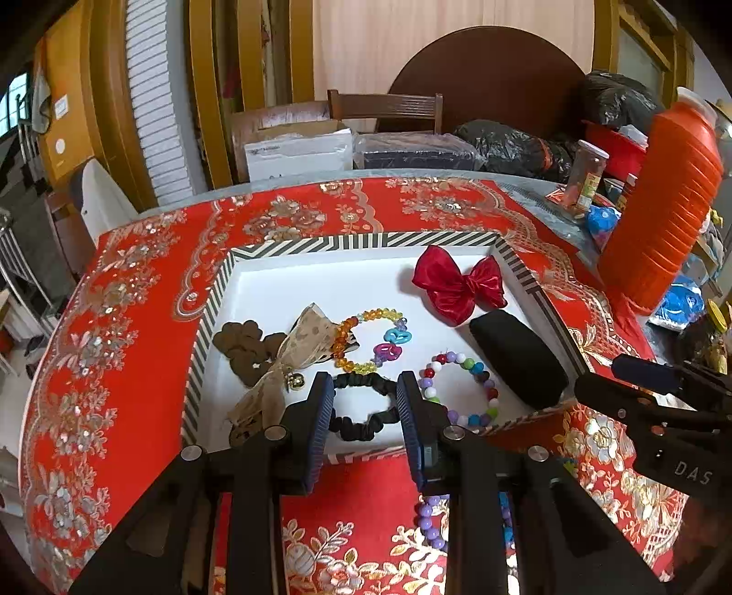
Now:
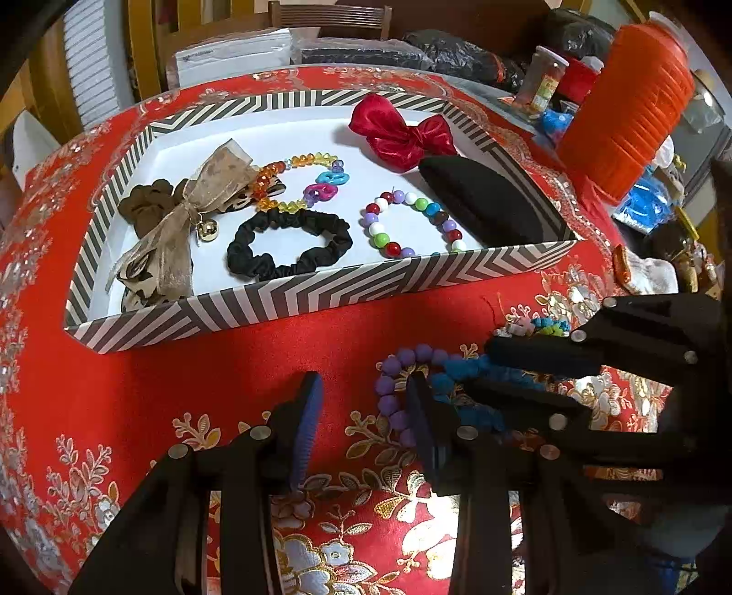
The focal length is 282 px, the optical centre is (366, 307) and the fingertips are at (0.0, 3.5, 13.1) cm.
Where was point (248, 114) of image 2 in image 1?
[322, 252]
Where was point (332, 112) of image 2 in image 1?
[396, 253]
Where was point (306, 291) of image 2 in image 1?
[377, 454]
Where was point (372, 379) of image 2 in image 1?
[416, 507]
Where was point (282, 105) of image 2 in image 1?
[352, 245]
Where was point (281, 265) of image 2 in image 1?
[356, 423]
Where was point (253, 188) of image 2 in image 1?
[333, 348]
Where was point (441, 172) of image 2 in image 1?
[487, 335]
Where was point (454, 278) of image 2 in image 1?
[488, 434]
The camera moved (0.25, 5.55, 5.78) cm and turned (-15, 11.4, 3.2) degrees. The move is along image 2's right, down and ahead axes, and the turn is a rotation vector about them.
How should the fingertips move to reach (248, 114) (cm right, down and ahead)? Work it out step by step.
Same point in image 1: (322, 252)
Lens distortion: too large to triangulate
Depth ≈ 21.2 cm
Right of the camera ≈ -11.6 cm
Down from the camera ≈ -19.0 cm
From the fingertips = (right, down, depth) - fingertips = (-11.6, -19.0, 21.2) - (0.0, 3.5, 13.1) = (-11.6, -22.5, 8.1) cm
Would closing now pinch that exact spot? no
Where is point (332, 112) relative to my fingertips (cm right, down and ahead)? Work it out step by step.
Same point in image 1: (396, 253)
Lens distortion: too large to triangulate
Depth ≈ 24.0 cm
Right of the camera ≈ -3.5 cm
Down from the camera ≈ -20.2 cm
From the fingertips = (right, down, depth) - fingertips = (-3.5, -20.2, 24.0) - (0.0, 3.5, 13.1) = (-3.5, -23.7, 10.9) cm
Would closing now pinch that exact spot? no
